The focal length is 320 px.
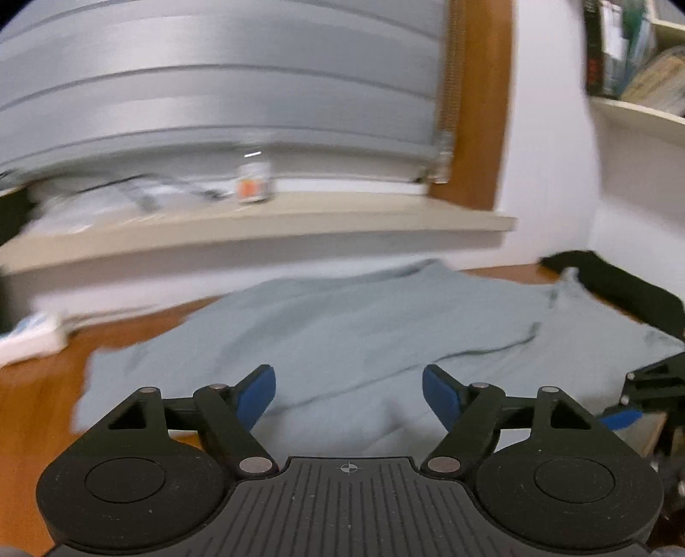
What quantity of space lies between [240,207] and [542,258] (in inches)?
26.19

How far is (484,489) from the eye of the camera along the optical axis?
51 mm

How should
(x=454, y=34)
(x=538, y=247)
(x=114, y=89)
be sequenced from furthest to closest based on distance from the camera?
(x=538, y=247), (x=454, y=34), (x=114, y=89)

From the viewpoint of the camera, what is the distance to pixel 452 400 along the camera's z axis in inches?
4.19

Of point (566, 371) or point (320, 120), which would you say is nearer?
point (566, 371)

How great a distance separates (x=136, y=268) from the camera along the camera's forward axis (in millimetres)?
318

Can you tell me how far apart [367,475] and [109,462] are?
0.190 ft

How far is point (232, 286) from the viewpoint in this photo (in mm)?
384

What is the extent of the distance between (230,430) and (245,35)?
1.444ft

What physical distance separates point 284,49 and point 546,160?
22.19 inches

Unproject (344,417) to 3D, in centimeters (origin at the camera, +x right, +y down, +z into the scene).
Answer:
(-0.3, 9.3, 22.6)

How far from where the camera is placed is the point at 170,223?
11.03 inches

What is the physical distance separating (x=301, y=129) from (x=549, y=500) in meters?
0.449

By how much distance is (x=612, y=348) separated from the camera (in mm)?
329

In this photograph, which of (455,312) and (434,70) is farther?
(434,70)

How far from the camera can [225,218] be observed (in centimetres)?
30.7

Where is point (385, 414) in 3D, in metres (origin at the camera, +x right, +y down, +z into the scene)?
(0.028, 0.094, 0.233)

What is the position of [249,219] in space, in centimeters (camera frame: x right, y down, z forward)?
(-10.3, -7.5, 31.9)

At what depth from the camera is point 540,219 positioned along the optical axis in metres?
0.627

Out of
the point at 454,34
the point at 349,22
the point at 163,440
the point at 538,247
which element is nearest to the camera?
the point at 163,440

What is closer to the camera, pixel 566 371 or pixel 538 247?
pixel 566 371

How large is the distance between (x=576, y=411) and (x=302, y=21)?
1.601ft

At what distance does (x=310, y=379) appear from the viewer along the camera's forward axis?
0.818ft
